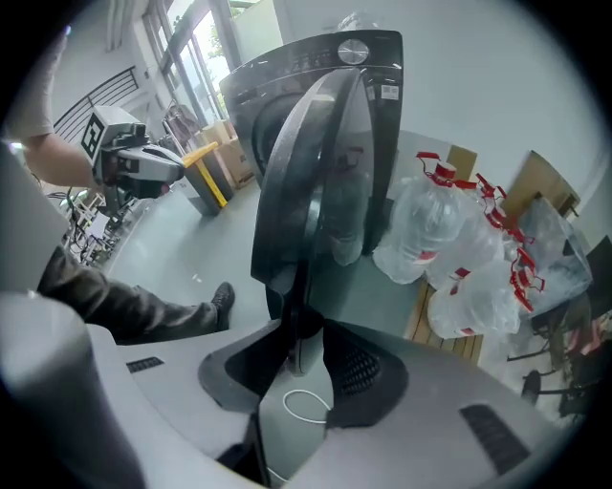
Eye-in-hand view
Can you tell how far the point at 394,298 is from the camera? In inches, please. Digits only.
24.6
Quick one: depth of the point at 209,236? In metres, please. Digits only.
1.084
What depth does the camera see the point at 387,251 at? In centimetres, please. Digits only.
61.3
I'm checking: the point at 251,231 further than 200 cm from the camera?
No.
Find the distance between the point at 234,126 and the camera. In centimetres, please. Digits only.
44.8
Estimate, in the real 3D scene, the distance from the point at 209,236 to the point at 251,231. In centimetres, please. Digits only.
40.5
